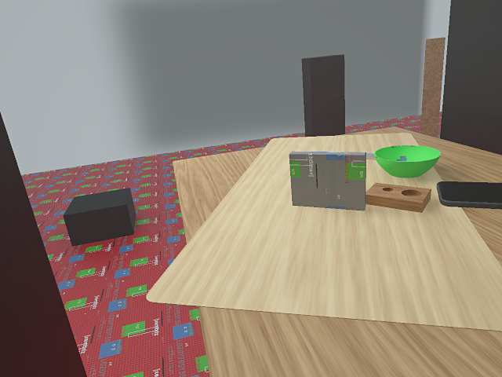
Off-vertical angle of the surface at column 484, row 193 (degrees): 90°
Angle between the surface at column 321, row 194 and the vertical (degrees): 0°
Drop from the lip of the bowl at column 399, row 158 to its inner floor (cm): 2.9 centimeters
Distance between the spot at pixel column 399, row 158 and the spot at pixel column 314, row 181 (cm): 22.5 centimeters
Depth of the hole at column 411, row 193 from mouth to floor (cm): 0.8 centimeters
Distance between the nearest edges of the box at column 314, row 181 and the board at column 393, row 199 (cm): 1.0 centimeters
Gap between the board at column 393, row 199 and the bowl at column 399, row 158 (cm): 5.1 centimeters
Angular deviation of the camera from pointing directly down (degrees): 70°
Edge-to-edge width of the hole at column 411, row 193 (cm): 2.5 centimeters
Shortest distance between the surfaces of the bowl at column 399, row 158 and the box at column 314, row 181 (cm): 10.9 centimeters
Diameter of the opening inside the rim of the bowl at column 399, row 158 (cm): 9.5 centimeters
